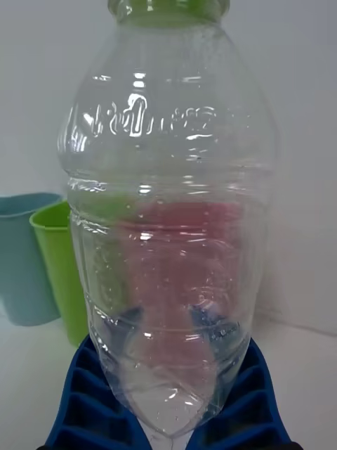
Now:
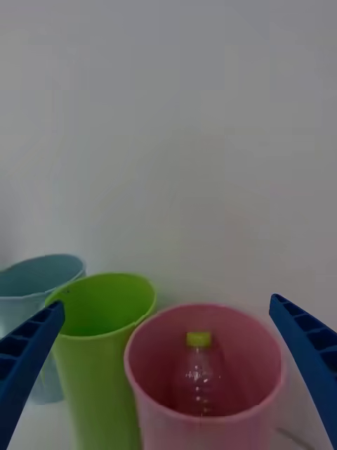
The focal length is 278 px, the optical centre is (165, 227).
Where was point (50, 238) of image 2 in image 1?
[18, 188]
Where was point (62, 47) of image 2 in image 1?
out of view
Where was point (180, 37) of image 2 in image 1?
out of view
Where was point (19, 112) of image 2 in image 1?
out of view
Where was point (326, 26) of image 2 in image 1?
out of view
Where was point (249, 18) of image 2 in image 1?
out of view
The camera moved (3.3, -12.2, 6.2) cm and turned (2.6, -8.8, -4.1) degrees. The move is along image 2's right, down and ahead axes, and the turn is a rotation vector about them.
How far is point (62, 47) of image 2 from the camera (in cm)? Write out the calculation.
In image 1: out of view, so can't triangulate
Depth ≈ 50.2 cm
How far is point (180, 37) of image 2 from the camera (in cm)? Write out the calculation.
In image 1: out of view, so can't triangulate
Depth ≈ 37.8 cm
